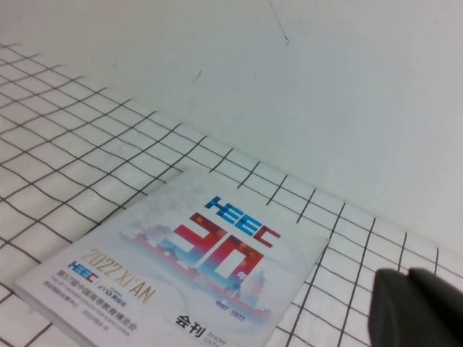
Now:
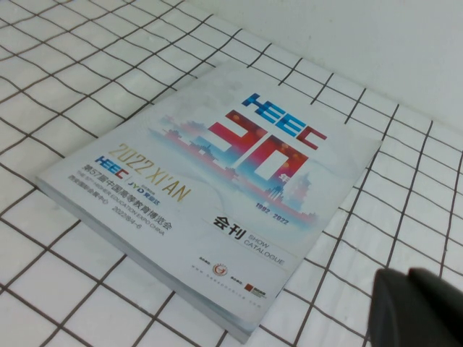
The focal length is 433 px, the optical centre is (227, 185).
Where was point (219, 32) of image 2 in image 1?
[186, 139]
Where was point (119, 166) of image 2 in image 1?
[89, 270]
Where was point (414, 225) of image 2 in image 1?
[360, 317]
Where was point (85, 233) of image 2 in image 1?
[55, 335]
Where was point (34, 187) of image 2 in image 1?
[10, 292]
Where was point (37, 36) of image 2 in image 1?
[19, 146]
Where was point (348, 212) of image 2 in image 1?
[299, 306]
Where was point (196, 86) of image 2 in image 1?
[164, 191]
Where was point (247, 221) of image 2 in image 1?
[207, 319]
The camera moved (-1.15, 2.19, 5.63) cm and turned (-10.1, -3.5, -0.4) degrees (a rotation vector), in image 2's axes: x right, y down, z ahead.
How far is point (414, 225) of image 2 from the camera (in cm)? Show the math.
Same point in image 1: (360, 317)
Lens distortion: small
Without the rotation = (360, 317) rotated by (10.1, 3.5, 0.4) degrees = (383, 240)
Parallax in x = 383 - 414 = -31 px
Pixels from centre = 383 - 227 = 156 px
Depth = (focal length * move right - pixels from centre * move ahead) / parallax = (433 * (-1.15) - 156 * 5.63) / (-31) = (-497.95 - 878.28) / (-31) = -1376.23 / (-31) = 44.4 cm
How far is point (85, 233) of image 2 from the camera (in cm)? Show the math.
Same point in image 1: (55, 335)
Lens distortion: small
Without the rotation = (55, 335) rotated by (10.1, 3.5, 0.4) degrees = (91, 250)
Parallax in y = 250 - 233 = 17 px
Pixels from centre = 250 - 185 = 65 px
Depth = (focal length * move down - pixels from centre * move ahead) / parallax = (433 * 2.19 - 65 * 5.63) / 17 = (948.27 - 365.95) / 17 = 582.32 / 17 = 34.3 cm
